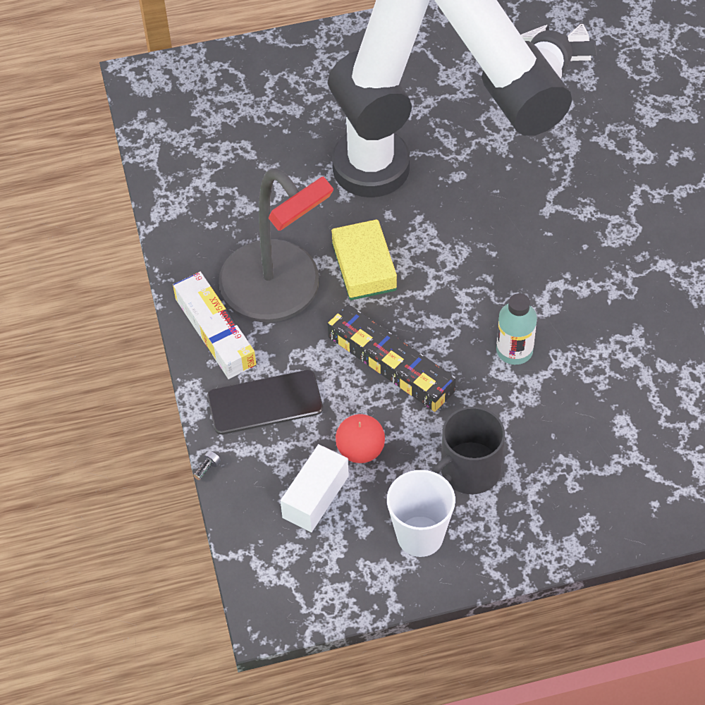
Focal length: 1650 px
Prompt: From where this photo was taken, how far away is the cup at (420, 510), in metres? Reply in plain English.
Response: 2.23 metres.

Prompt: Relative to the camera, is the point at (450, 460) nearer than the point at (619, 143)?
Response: Yes.

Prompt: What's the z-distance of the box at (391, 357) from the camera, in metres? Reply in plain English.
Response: Depth: 2.35 metres.

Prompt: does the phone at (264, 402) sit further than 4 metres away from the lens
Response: No.

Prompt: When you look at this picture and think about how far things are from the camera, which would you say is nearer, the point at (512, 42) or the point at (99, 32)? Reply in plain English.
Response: The point at (512, 42) is closer.

